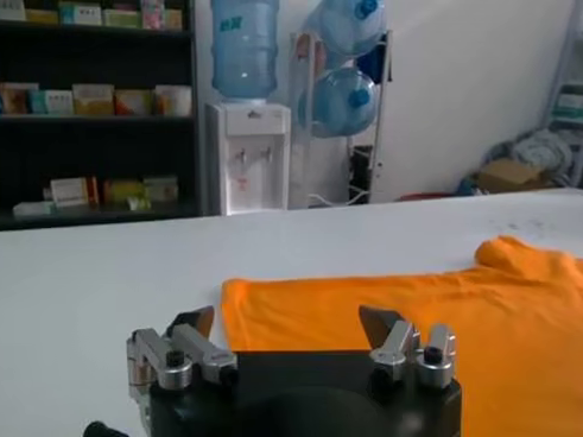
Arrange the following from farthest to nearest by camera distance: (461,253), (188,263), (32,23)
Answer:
(32,23) → (461,253) → (188,263)

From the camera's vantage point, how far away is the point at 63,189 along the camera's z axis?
1.61m

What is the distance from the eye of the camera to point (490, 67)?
88.78 inches

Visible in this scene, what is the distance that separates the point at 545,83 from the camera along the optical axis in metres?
2.42

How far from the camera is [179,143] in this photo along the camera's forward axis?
5.860 ft

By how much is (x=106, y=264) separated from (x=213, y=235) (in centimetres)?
15.4

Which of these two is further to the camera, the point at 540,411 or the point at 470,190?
the point at 470,190

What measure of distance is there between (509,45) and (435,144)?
0.67 meters

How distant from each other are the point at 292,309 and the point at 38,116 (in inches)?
56.95

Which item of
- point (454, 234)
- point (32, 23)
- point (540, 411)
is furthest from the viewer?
point (32, 23)

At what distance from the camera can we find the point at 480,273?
19.21 inches

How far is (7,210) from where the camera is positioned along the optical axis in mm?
1525

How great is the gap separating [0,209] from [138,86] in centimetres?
76.7

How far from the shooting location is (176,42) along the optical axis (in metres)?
1.64

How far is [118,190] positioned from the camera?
170.3 centimetres

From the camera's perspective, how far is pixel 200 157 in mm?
1698

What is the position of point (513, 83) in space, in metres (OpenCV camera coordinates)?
(1.303, -0.791, 2.346)

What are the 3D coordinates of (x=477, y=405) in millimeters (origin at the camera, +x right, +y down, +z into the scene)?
(141, 141, 299)

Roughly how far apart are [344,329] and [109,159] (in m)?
1.64

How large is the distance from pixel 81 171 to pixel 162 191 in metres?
0.36

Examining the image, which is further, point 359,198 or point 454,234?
point 359,198

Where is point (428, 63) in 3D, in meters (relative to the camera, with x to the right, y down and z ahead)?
(0.727, -0.827, 2.118)

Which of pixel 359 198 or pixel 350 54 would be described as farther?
pixel 359 198
